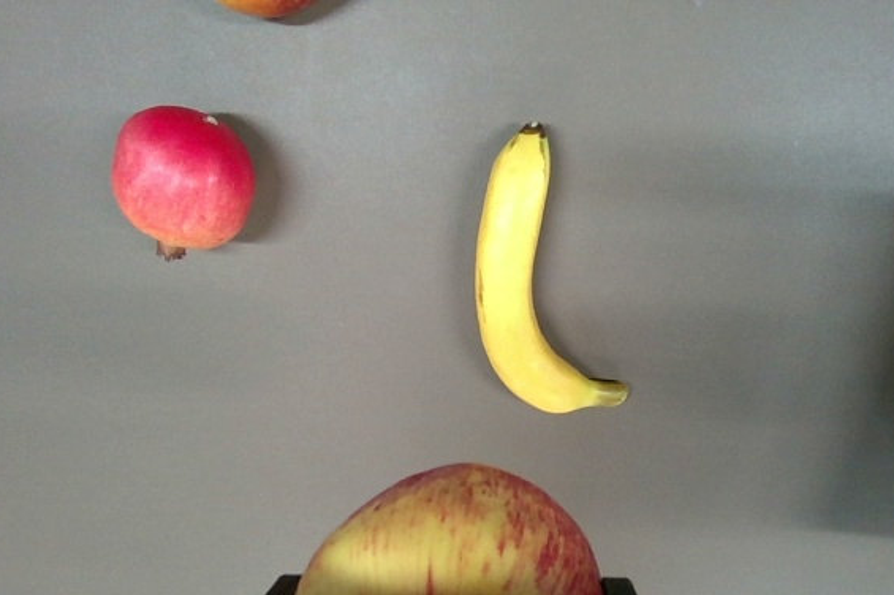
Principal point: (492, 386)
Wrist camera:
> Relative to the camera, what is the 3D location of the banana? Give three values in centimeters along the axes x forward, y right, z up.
[40.1, 2.3, 1.4]
